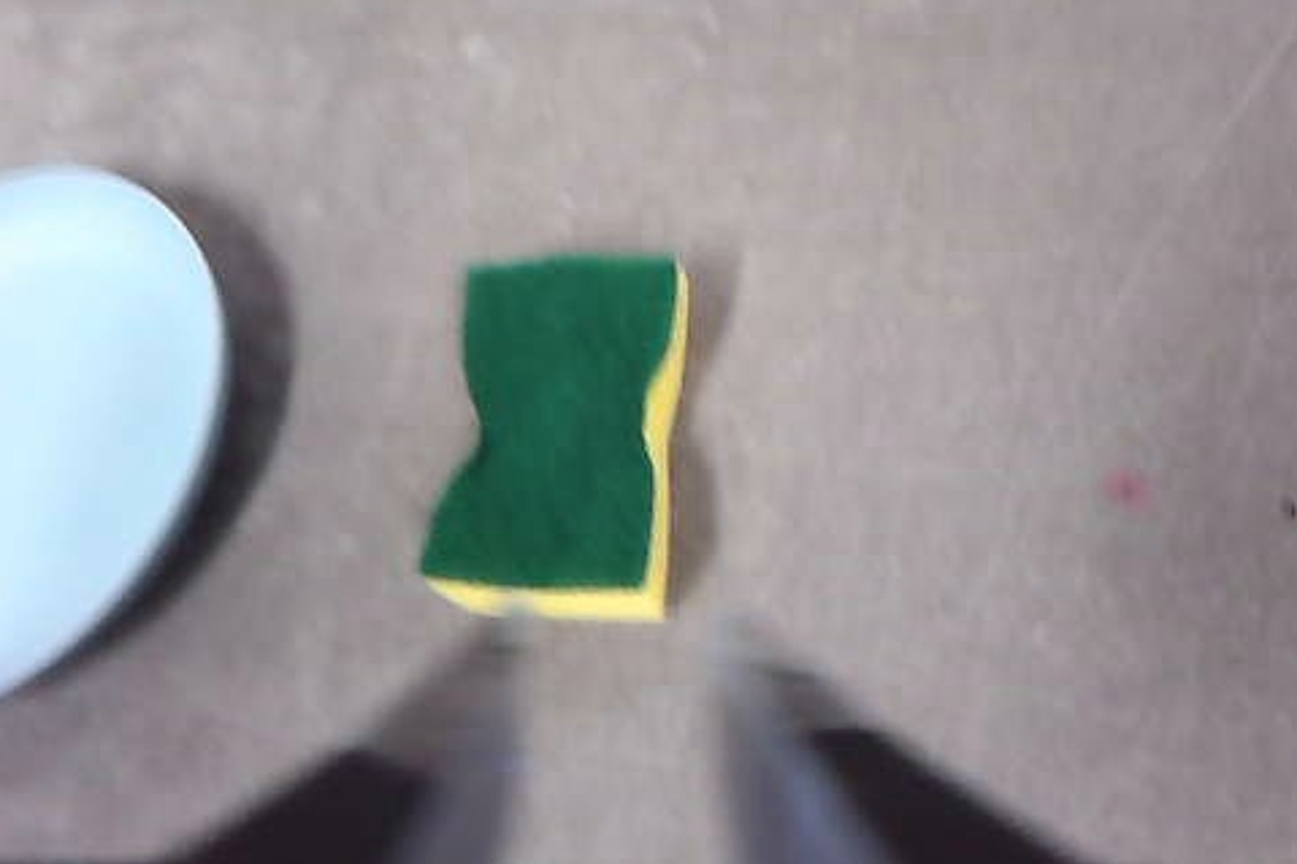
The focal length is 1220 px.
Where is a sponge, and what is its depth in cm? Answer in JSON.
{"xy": [553, 518], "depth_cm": 33.0}
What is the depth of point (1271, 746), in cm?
28.8
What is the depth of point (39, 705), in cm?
39.6
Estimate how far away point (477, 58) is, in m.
0.447
